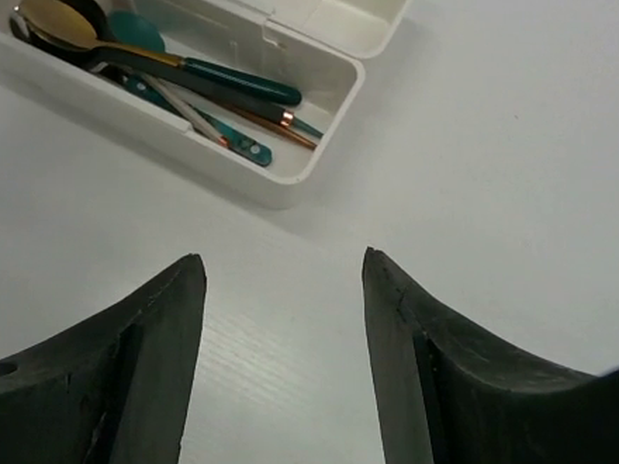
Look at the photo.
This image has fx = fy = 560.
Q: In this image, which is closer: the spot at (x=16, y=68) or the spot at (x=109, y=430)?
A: The spot at (x=109, y=430)
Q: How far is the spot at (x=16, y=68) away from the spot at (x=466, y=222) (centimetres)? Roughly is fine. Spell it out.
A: Thirty-two centimetres
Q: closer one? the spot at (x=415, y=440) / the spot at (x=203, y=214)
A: The spot at (x=415, y=440)
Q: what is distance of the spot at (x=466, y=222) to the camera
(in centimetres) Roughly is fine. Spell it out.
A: Thirty-six centimetres
